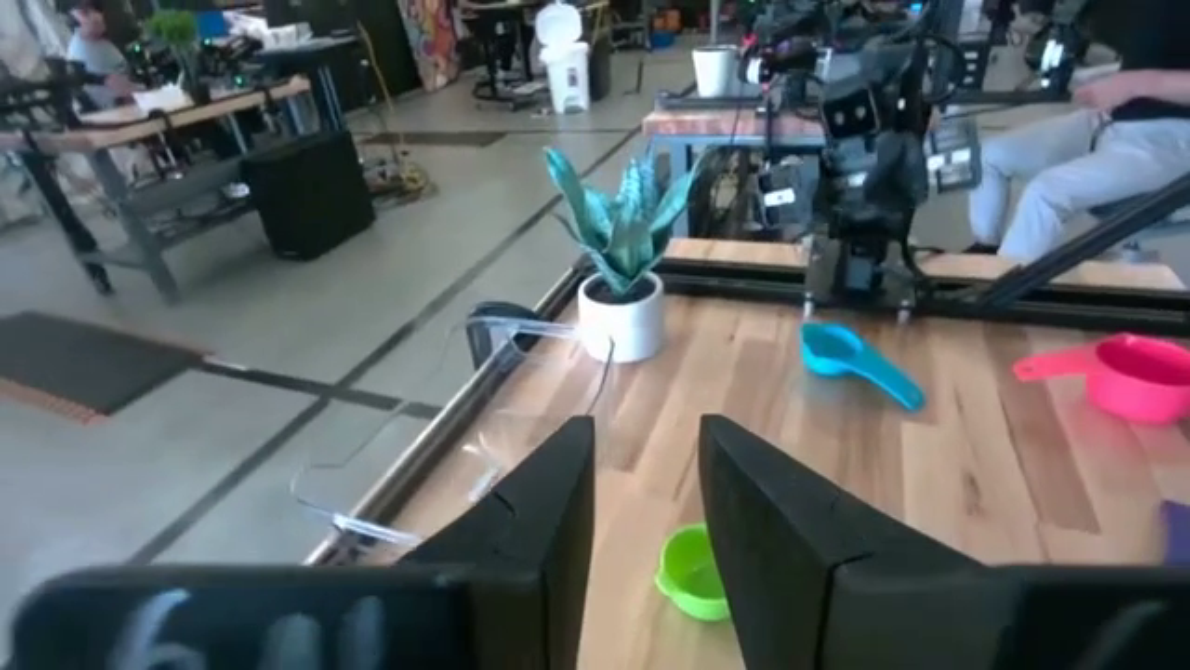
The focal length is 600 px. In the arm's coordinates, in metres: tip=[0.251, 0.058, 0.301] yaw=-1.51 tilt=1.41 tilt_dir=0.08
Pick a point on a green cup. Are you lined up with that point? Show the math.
Green cup: pixel (688, 574)
Going straight down, the gripper lands: below the image
Gap right in the image ≈ 0.023 m
Gap up in the image ≈ 0.208 m
Image right, in the arm's axes = (cos(yaw), sin(yaw)) = (cos(-1.51), sin(-1.51)) = (0.061, -0.998)
Image up, in the arm's axes = (-sin(yaw), cos(yaw)) = (0.998, 0.061)
Move = gap right × image right + gap up × image up = 0.023 × (0.061, -0.998) + 0.208 × (0.998, 0.061) = (0.209, -0.010) m
New position = tip + move = (0.251, 0.058) + (0.209, -0.010) = (0.460, 0.048) m
Distance to move = √(0.209² + (-0.010)²) = 0.209 m
Lined up (within 0.02 m)? 0.209 ≥ 0.02, so no
